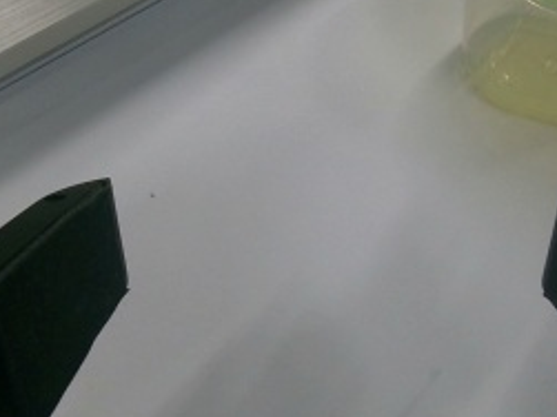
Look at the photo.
the point at column 269, row 1 distance to camera:
23.0 cm.
the point at column 500, row 358 distance to camera:
13.4 cm.
the point at column 522, row 60 distance to camera:
20.2 cm.
the point at column 180, row 189 distance to camera:
17.1 cm.
